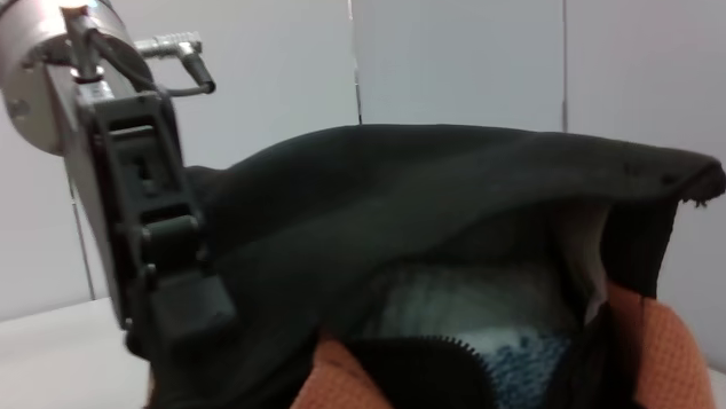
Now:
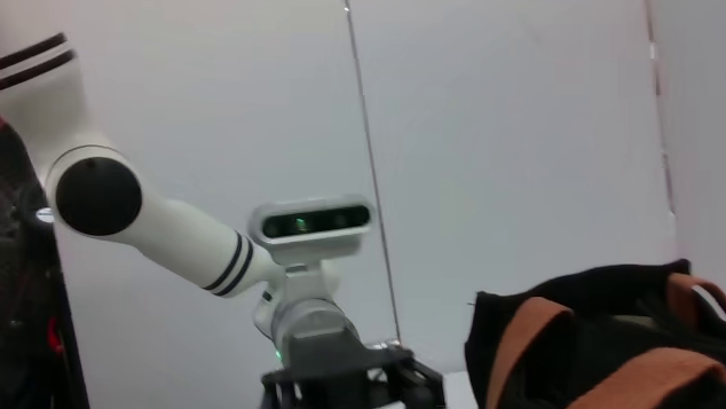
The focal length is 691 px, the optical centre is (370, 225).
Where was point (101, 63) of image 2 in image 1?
out of view
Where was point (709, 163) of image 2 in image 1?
[388, 83]
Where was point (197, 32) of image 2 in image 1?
out of view
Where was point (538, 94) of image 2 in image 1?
[231, 1]
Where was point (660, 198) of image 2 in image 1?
[349, 114]
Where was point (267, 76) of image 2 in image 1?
out of view
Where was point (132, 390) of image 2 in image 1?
out of view
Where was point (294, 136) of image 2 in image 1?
out of view
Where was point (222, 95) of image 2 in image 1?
out of view
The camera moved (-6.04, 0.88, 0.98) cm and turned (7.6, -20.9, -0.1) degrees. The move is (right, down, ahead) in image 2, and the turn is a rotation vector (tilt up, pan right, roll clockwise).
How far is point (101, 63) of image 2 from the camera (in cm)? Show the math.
Match in image 1: out of view, so can't triangulate
Estimated depth ≈ 80.2 cm
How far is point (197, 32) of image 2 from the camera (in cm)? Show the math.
Match in image 1: out of view, so can't triangulate
Estimated depth ≈ 81.6 cm
